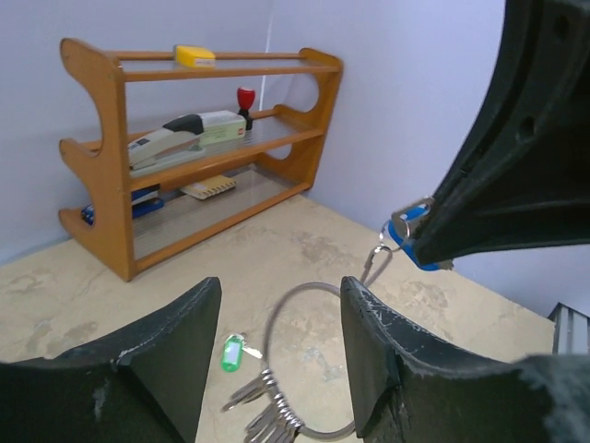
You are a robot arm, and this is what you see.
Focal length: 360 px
how far sideways is the stapler located at x=172, y=145 from the tool tip
Give it in centimetres.
Answer:
I'd say 17.3 cm to the left.
Distance, please: fingertips to the wooden rack located at x=130, y=245. Give it in centimetres.
Answer:
It measures 40.5 cm.
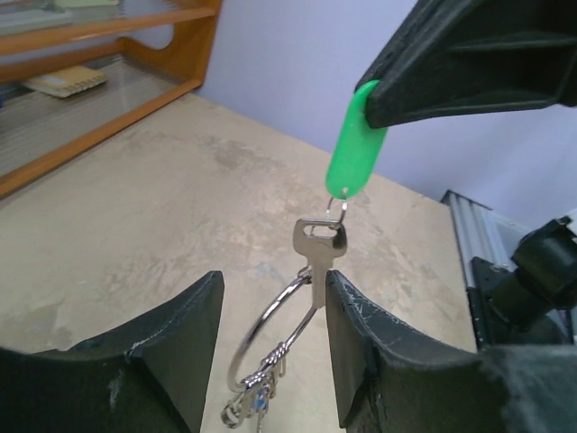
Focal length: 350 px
how far sideways is the silver key located at x=321, y=250 from the tool tip
Give it in centimetres.
Answer:
I'd say 2.1 cm to the right.
